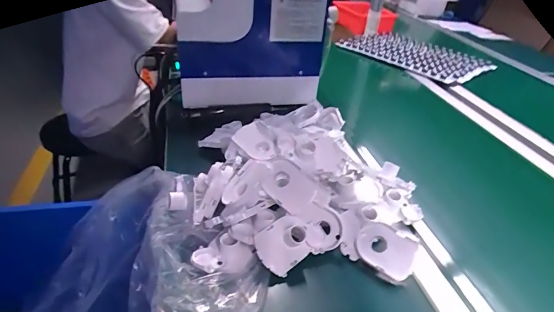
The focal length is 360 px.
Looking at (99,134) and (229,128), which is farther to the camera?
(99,134)

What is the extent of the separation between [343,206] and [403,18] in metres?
1.472

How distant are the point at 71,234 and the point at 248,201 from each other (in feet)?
1.502

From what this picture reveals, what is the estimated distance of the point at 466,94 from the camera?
105.5 centimetres

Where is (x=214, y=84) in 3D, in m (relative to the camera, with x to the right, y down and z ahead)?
(-0.137, -0.155, 0.789)

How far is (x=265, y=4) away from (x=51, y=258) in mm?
716

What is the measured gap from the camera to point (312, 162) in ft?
1.851

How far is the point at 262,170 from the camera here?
1.723 feet

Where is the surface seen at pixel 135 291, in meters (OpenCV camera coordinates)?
(-0.218, 0.208, 0.558)

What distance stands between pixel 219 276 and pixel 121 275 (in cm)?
33.1

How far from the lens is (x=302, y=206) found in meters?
0.528

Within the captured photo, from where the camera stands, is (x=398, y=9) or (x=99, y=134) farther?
(x=398, y=9)

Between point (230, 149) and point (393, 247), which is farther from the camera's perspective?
point (230, 149)

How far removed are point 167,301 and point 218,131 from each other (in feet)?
1.271

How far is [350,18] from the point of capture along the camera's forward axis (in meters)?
1.322

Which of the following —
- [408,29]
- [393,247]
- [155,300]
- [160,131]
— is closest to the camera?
[155,300]

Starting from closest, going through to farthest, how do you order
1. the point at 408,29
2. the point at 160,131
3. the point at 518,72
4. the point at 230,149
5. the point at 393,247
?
the point at 393,247
the point at 230,149
the point at 160,131
the point at 518,72
the point at 408,29

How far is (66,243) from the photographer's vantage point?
2.533 ft

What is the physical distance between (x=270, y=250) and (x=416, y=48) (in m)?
1.044

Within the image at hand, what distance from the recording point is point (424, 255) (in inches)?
19.67

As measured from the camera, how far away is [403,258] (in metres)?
0.504

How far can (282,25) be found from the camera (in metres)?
0.733

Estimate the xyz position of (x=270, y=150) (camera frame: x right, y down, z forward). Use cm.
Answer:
(-1.1, -0.9, 59.0)
